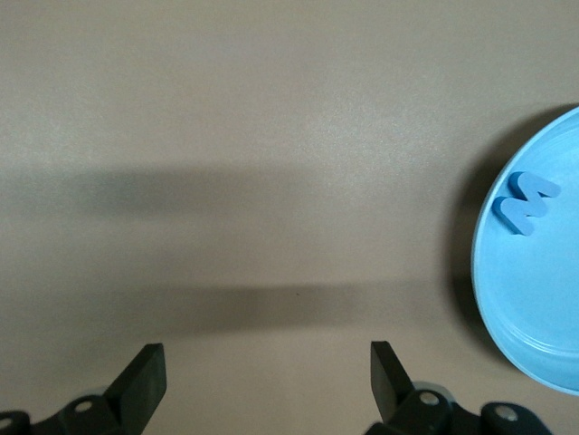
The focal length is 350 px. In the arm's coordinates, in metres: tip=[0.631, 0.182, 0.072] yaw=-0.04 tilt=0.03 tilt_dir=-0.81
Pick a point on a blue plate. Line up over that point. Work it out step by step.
Blue plate: pixel (526, 246)
Where the gripper would land: (271, 291)
Error right in the picture ~ 0.174 m
Error up in the picture ~ 0.029 m
Picture right, in the arm's axes = (cos(yaw), sin(yaw)) = (cos(-0.04), sin(-0.04)) = (0.999, -0.040)
Picture up, in the arm's axes = (-sin(yaw), cos(yaw)) = (0.040, 0.999)
Move = error right * picture right + error up * picture up = 0.174 * (0.999, -0.040) + 0.029 * (0.040, 0.999) = (0.175, 0.022) m
New position = tip + move = (0.631, 0.182) + (0.175, 0.022) = (0.806, 0.204) m
Length of the move = sqrt(0.175**2 + 0.022**2) = 0.176 m
Lined up already (within 0.02 m)? 0.176 >= 0.02, so no
